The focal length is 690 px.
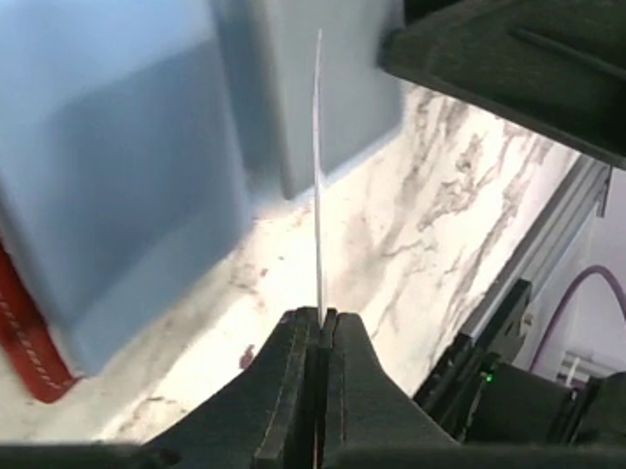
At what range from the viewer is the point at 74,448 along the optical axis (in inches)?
1.37

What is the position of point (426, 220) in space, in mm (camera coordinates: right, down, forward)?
(54, -7, 324)

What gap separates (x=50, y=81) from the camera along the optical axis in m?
0.126

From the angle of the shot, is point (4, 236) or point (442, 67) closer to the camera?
point (4, 236)

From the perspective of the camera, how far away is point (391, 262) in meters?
0.304

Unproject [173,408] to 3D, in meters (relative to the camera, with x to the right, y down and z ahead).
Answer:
(-0.041, 0.051, 0.203)

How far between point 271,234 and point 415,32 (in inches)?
2.98

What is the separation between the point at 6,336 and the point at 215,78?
0.236ft

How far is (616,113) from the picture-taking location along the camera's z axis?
19.6cm

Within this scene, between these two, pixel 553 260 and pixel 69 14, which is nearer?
pixel 69 14

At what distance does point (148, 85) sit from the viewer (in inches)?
5.73

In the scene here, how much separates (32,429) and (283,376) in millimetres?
87

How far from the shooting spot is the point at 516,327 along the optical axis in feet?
1.674

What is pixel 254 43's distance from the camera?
0.168 m

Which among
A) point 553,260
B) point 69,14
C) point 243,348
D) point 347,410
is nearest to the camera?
point 347,410

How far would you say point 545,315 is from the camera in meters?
0.614

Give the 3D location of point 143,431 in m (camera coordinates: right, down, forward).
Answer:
(-0.047, 0.055, 0.196)

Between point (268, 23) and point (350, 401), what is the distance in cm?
10.7

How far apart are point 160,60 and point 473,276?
0.997 feet

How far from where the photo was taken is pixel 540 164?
464 mm

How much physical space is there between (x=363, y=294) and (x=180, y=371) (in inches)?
4.22

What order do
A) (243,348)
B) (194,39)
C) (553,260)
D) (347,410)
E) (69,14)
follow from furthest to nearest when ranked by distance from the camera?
(553,260) → (243,348) → (194,39) → (69,14) → (347,410)

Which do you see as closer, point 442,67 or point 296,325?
point 296,325
